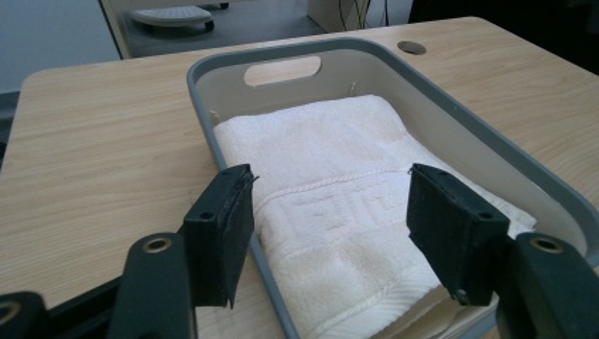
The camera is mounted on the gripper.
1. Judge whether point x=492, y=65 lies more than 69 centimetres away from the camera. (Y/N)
N
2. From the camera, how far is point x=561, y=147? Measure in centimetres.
~36.0 centimetres
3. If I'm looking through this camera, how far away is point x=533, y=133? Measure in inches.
~14.8 inches
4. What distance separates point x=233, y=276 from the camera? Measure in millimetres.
~80 millimetres
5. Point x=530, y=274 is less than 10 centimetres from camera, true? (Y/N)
Y
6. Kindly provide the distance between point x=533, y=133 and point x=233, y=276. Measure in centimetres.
~43.2 centimetres
